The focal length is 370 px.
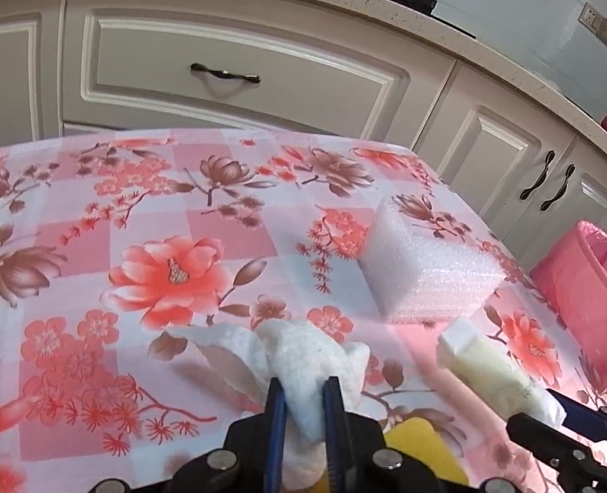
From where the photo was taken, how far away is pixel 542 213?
699 mm

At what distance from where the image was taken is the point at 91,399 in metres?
0.145

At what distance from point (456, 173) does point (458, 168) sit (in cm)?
1.3

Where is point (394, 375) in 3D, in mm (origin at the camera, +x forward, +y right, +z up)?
(208, 56, -77)

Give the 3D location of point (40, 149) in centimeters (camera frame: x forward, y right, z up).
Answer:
(28.5, -25.6, 10.6)

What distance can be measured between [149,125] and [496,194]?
2.387ft

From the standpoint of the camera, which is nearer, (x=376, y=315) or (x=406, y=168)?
(x=376, y=315)

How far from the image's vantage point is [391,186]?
39.7 cm

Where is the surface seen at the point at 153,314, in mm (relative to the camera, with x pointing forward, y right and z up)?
(193, -85, -37)

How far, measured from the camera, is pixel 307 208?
314mm

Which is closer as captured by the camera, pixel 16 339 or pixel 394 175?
pixel 16 339

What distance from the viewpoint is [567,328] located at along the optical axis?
0.310 meters

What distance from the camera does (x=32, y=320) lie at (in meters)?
0.163

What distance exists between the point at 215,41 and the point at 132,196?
444 millimetres

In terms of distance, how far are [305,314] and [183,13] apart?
0.592 meters

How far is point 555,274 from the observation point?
1.191 feet

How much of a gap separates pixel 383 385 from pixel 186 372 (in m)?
0.112

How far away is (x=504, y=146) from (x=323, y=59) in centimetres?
37.9

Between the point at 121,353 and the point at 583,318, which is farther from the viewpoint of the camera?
the point at 583,318

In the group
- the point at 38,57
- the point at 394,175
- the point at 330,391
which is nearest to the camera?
the point at 330,391

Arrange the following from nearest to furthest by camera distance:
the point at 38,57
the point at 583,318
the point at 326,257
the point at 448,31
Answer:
the point at 326,257 → the point at 583,318 → the point at 448,31 → the point at 38,57

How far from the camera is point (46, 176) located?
10.15 inches

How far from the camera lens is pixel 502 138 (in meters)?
0.616
